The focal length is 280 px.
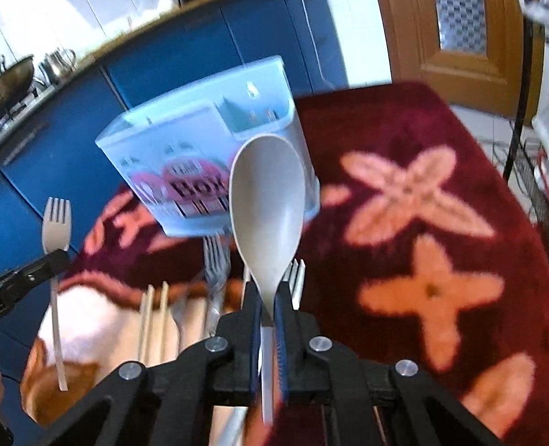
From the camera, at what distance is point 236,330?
8.6 centimetres

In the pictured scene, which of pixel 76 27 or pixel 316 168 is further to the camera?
pixel 76 27

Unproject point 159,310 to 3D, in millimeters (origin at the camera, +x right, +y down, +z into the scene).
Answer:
(-108, 83, 241)

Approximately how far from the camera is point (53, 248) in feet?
0.586

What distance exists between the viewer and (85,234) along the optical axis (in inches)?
26.50

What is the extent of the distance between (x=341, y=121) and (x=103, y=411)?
1.305ft

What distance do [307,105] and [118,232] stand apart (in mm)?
357

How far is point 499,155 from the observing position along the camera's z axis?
0.915m

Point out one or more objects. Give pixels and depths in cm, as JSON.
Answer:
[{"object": "beige plastic spoon", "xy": [267, 195], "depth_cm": 12.0}]

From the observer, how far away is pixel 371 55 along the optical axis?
130.4 centimetres

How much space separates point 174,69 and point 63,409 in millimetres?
867

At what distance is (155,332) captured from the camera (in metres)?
0.224

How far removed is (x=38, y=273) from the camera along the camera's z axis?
15.4cm

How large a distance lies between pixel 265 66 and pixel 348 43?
148.1 centimetres

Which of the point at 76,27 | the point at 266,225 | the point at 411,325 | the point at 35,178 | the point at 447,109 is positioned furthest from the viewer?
the point at 76,27

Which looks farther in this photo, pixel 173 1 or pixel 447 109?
pixel 173 1

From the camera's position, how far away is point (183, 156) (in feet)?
0.732

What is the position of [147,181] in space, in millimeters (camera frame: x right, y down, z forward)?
(-124, -41, 254)
